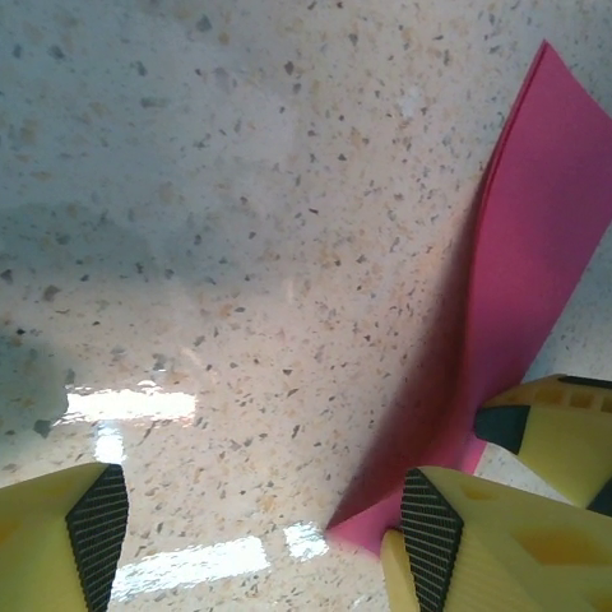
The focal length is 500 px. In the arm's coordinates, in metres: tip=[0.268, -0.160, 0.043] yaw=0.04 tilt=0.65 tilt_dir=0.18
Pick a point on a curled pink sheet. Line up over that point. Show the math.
Curled pink sheet: at (565, 166)
Where the gripper would land: (177, 404)
Offset right in the image ≈ 0.167 m
Offset up in the image ≈ 0.044 m
Image right, in the arm's axes = (cos(yaw), sin(yaw)) = (cos(0.04), sin(0.04)) = (0.999, 0.040)
Image up, in the arm's axes = (-sin(yaw), cos(yaw)) = (-0.040, 0.999)
Move = offset right × image right + offset up × image up = 0.167 × (0.999, 0.040) + 0.044 × (-0.040, 0.999) = (0.165, 0.051) m
New position = tip + move = (0.268, -0.160) + (0.165, 0.051) = (0.433, -0.109) m
Distance to move = √(0.165² + 0.051²) = 0.173 m
Lined up to begin with (within 0.02 m)? 0.173 ≥ 0.02, so no
